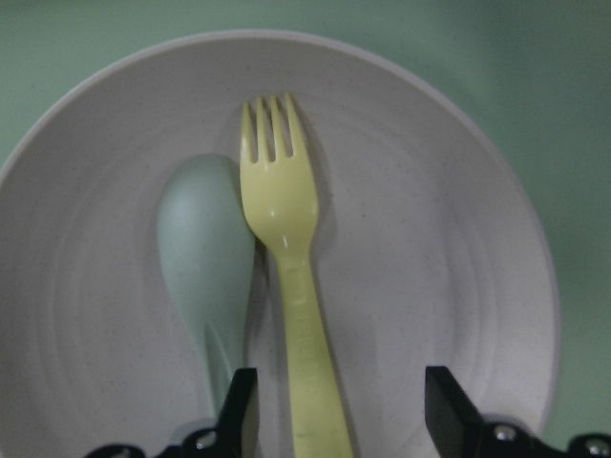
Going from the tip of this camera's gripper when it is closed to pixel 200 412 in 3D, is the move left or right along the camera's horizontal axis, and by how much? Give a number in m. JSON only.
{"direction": "left", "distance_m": 0.053}

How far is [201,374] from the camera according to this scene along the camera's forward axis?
0.170 metres

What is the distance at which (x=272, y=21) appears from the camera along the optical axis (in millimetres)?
160

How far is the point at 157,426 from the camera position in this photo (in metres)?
0.172

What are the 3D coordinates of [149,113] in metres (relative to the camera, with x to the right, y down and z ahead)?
(-0.053, -0.040, 0.149)

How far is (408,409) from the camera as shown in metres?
0.170

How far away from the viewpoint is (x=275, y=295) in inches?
6.55

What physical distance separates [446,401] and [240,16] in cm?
14.6

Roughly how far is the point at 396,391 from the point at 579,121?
4.73 inches

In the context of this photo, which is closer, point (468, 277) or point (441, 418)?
point (441, 418)

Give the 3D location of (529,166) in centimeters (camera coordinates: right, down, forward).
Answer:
(8.2, -2.4, 16.2)

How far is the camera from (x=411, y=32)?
0.159 m

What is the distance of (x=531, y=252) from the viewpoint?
13.9 cm

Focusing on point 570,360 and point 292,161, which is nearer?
point 292,161

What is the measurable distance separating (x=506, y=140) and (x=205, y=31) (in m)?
0.117

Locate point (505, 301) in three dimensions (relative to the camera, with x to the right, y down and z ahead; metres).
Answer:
(0.068, 0.024, 0.151)

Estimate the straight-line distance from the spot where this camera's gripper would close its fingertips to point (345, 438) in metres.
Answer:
0.019

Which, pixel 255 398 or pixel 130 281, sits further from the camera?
pixel 130 281

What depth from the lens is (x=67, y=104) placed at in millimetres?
135

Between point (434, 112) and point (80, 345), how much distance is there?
0.151m

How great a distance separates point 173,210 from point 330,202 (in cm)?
5.6

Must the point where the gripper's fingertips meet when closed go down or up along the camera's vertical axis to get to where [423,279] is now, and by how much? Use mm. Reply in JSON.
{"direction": "up", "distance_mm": 40}

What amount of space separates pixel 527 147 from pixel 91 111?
15.1 centimetres

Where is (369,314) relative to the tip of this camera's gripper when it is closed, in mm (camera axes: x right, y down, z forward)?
(11, -26, 6)

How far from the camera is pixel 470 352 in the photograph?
161 mm
